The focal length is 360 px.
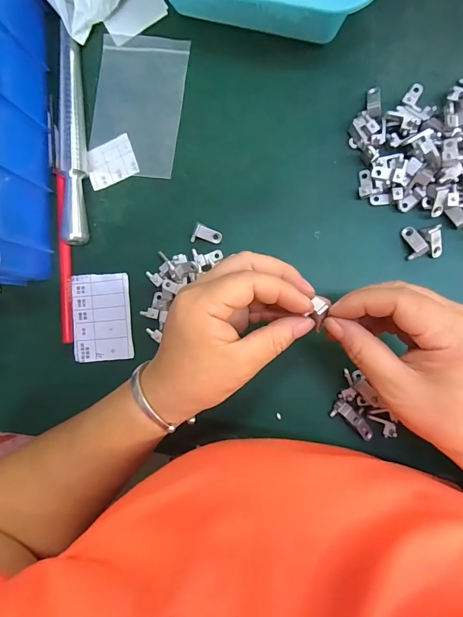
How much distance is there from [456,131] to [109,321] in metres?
0.322

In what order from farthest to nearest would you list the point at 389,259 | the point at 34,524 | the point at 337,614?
the point at 389,259
the point at 34,524
the point at 337,614

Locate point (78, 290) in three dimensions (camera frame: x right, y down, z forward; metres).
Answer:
(-0.139, -0.016, 0.326)

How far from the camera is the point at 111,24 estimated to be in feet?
1.061

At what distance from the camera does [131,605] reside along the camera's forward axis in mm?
130

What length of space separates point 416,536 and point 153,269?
25.6 cm

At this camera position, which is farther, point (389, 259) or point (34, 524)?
point (389, 259)

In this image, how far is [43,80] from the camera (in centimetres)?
32.1

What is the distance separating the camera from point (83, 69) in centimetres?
32.1

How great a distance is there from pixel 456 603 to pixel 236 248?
0.252 metres

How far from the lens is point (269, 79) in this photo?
1.022 ft

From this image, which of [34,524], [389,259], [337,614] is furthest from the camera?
[389,259]

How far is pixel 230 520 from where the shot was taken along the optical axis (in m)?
0.169

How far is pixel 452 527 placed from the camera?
7.44 inches

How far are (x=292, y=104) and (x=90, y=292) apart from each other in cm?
24.2

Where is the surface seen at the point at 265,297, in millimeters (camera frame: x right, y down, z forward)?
(20, -7, 213)

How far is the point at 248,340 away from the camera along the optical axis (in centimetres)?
21.7

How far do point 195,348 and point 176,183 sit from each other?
173 mm

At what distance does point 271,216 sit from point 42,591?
0.274m

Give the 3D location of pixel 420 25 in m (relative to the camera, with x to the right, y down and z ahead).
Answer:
(0.157, -0.234, 0.298)

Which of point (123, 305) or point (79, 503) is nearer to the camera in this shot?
point (79, 503)

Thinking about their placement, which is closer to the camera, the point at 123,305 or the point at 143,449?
the point at 143,449

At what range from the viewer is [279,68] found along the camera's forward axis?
31.0cm
